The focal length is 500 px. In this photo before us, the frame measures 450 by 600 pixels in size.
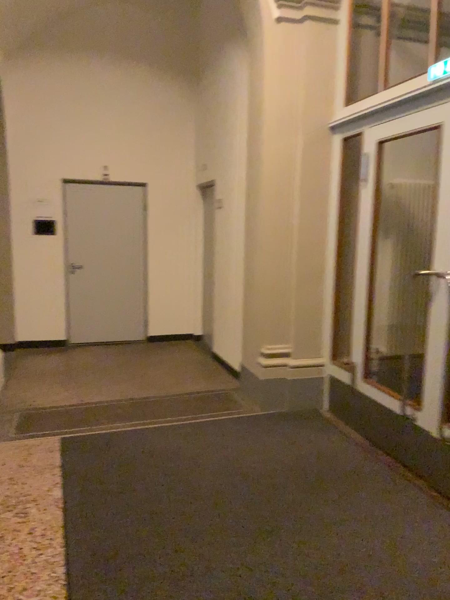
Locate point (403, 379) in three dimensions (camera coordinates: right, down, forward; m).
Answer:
(1.42, 0.68, 3.95)

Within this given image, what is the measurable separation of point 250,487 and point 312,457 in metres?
0.57

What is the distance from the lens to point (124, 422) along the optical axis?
3.73 meters

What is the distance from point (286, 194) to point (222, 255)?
1.23 metres

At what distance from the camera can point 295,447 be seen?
336cm

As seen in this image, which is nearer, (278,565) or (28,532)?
(278,565)

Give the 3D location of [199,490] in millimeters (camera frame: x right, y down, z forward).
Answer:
(-140, 1105, 2807)

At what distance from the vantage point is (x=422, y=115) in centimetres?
292

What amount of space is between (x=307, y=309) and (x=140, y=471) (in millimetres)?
1883

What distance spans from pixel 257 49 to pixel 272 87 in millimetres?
594

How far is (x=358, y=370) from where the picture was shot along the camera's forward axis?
12.6ft

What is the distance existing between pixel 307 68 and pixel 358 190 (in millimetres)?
1019

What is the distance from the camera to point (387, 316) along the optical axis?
428 cm

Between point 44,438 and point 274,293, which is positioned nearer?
point 44,438

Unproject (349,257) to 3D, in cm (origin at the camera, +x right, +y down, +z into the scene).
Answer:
(102, -29, 409)

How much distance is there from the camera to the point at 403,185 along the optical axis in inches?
168

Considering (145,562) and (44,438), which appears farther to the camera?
(44,438)

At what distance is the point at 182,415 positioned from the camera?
393 centimetres

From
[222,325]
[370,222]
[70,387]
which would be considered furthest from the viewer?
[222,325]

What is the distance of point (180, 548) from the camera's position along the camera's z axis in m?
2.27

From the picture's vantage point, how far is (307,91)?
12.7ft

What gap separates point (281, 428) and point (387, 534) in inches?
52.1

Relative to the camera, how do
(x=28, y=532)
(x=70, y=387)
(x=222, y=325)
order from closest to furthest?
(x=28, y=532)
(x=70, y=387)
(x=222, y=325)
